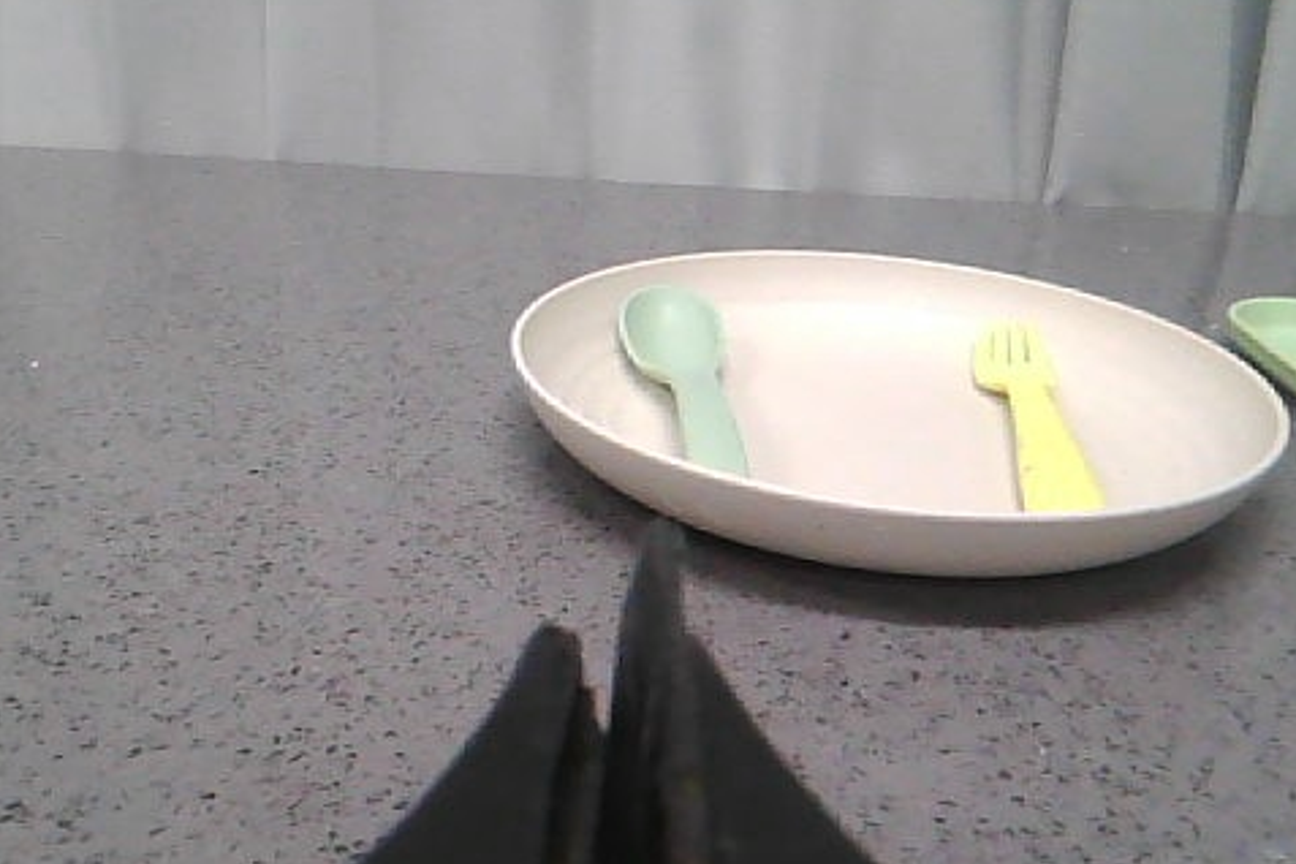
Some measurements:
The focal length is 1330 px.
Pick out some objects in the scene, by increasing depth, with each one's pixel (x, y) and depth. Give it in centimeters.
1. white oval plate: [870, 438]; 41.5 cm
2. green plastic spoon: [672, 335]; 44.4 cm
3. yellow plastic fork: [1012, 360]; 45.7 cm

